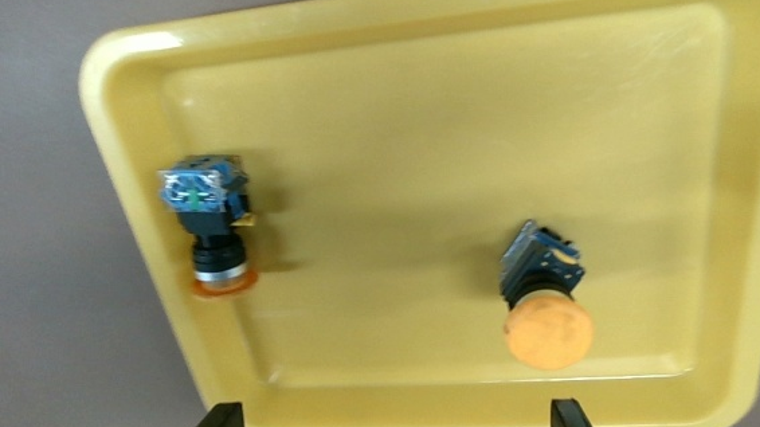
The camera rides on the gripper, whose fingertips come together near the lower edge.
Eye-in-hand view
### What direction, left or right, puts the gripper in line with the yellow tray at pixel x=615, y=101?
Going by the photo, right.

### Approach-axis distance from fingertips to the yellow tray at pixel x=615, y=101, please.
Roughly 102 mm ahead of the tips.

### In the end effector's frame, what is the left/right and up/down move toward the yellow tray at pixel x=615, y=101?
You'd move 101 mm right and 107 mm up.

